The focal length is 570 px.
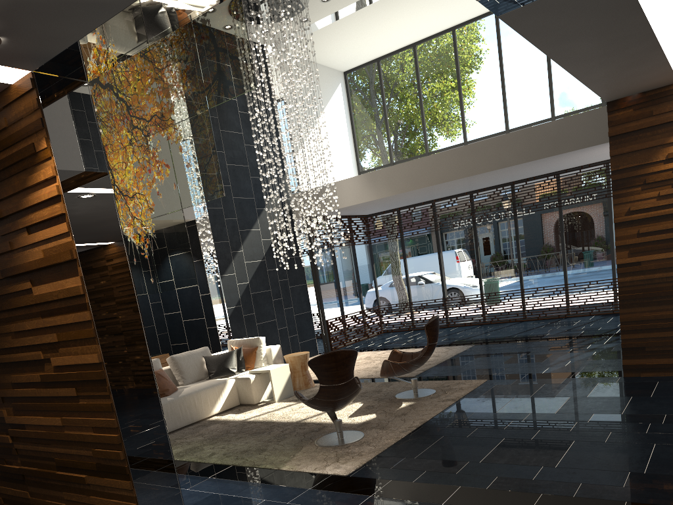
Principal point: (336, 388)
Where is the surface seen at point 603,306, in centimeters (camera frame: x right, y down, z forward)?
(515, -158, 1094)

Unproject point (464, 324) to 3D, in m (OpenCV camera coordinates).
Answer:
(2.84, -1.42, 12.54)

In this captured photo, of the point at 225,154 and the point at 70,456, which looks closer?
the point at 70,456

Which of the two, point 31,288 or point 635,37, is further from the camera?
point 635,37

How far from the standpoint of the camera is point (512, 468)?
4.14 metres

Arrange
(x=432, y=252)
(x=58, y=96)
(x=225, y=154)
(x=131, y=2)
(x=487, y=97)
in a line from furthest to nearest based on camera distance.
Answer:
(x=432, y=252) → (x=487, y=97) → (x=225, y=154) → (x=58, y=96) → (x=131, y=2)

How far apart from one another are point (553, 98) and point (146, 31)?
10.0m

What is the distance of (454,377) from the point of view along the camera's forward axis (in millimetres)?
7517

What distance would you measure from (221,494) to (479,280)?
9.13 metres

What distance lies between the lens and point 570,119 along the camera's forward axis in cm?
842

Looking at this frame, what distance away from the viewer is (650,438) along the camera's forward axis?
14.1ft

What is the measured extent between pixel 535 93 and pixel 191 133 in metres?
9.05

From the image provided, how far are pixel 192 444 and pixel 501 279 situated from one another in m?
8.14

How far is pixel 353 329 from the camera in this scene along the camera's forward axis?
507 inches

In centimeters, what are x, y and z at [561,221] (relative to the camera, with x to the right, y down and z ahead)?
(435, -323, 1095)

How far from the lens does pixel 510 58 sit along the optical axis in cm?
1077

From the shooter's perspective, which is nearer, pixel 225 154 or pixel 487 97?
pixel 225 154

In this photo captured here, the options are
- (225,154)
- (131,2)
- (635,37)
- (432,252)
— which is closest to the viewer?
(131,2)

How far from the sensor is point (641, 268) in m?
5.79

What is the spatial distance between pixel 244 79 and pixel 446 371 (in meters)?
5.17

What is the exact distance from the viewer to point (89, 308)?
3.06m

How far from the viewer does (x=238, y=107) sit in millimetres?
10051

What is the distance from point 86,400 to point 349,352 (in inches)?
94.5
